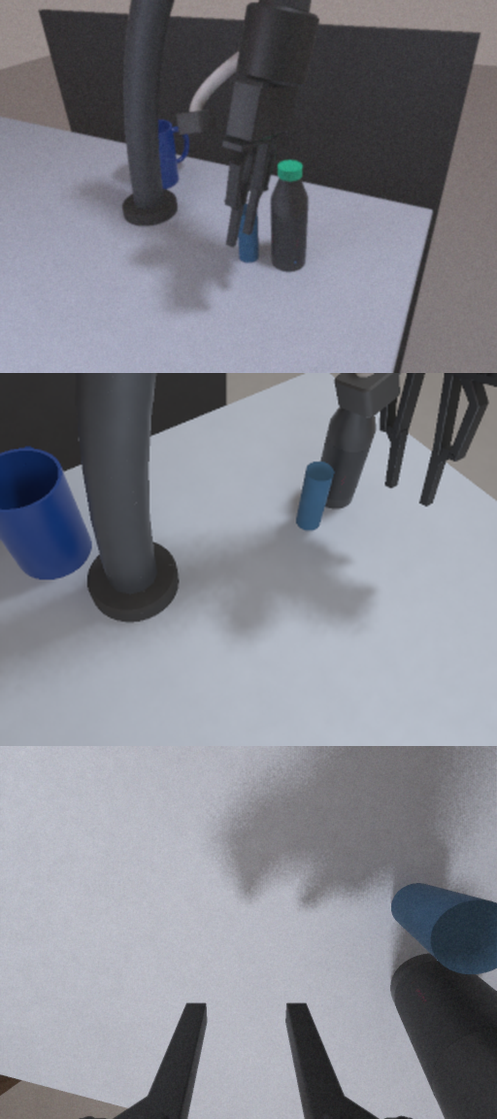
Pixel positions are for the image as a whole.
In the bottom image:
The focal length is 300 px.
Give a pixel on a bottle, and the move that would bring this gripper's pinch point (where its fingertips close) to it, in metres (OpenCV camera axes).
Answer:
(450,1033), offset (0.081, 0.007, -0.003)

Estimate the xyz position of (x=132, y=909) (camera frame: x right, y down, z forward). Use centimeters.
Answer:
(-9.4, -1.9, 24.2)

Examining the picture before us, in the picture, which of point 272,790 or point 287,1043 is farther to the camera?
point 287,1043

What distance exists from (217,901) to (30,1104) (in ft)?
7.004

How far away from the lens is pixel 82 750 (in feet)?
0.727

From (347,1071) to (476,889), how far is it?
15.2 cm

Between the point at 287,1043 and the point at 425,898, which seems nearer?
the point at 425,898

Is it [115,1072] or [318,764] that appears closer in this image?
[318,764]

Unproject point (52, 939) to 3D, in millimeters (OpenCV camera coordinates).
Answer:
(-180, 7, 272)

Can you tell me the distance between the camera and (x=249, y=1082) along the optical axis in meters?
0.251

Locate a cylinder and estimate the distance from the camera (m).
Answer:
(449, 925), 0.112 m

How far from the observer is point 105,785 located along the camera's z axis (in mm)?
223

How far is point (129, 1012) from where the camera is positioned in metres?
0.268

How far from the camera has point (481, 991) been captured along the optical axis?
135mm

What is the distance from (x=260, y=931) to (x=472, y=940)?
0.427 ft

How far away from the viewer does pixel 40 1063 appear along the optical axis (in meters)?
0.316

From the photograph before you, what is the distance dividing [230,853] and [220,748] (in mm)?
67

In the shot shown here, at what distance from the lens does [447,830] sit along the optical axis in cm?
17.3

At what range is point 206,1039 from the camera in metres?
0.253
